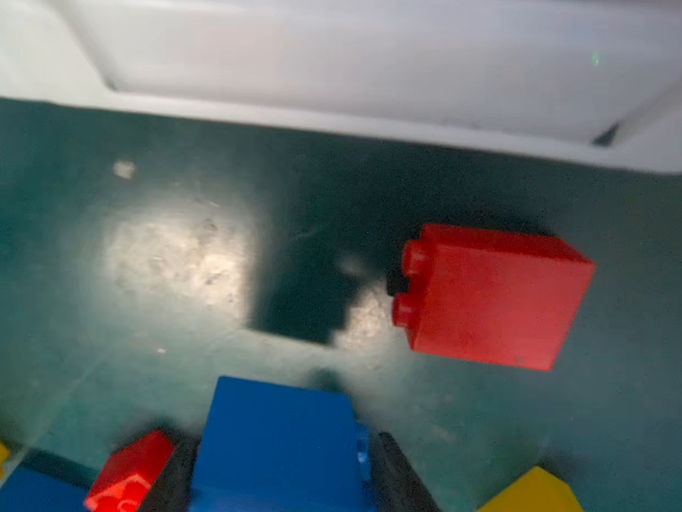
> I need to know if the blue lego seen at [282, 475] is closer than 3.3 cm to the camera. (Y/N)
N
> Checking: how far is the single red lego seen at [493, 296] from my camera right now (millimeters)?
It's 112 mm away.
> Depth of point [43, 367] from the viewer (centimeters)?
13.4 cm, roughly.
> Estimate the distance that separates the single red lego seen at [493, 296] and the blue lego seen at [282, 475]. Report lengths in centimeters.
The distance is about 7.1 cm.
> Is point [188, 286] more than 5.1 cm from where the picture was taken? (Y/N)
Y
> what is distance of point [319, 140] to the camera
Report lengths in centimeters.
The camera is 10.7 cm from point [319, 140].
